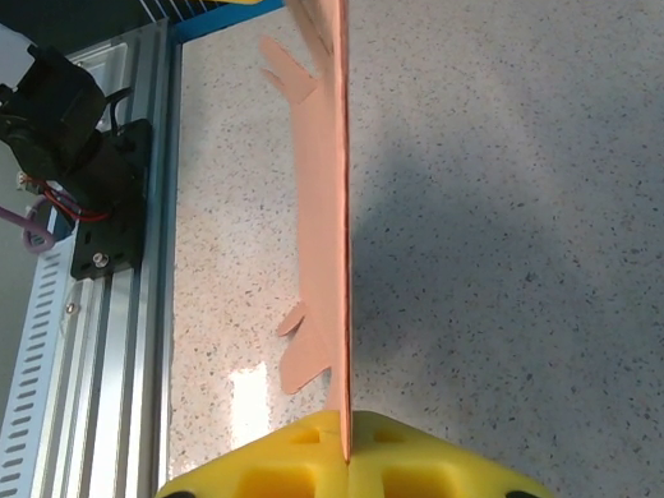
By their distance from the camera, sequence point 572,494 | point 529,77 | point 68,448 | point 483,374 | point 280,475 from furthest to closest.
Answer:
point 529,77 > point 68,448 > point 483,374 > point 572,494 > point 280,475

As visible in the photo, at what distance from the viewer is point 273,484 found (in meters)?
0.07

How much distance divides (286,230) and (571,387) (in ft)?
0.82

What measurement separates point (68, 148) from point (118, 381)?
0.639 feet

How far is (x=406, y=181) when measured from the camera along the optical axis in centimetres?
42.8

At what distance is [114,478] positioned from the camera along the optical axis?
358 millimetres

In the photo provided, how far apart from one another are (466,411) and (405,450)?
0.26 m

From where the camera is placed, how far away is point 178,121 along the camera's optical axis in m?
0.57

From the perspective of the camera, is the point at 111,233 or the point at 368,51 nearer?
the point at 111,233

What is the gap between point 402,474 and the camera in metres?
0.07

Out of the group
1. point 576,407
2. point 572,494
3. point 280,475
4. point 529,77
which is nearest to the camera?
point 280,475

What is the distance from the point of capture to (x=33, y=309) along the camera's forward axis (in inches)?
18.51

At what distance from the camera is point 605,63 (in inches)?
17.19

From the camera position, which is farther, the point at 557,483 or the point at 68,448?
the point at 68,448

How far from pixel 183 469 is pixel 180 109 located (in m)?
0.39

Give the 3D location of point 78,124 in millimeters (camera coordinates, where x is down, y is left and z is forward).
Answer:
(-104, 211, 419)

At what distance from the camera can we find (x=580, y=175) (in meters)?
0.38

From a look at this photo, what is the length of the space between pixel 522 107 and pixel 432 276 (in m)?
0.18

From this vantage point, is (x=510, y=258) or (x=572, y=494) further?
(x=510, y=258)

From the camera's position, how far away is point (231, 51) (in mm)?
611

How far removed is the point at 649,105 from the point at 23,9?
74.5 cm

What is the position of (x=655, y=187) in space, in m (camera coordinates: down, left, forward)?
(-0.046, -0.238, 0.360)

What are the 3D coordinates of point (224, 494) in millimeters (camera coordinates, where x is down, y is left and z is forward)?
(32, 14, 64)
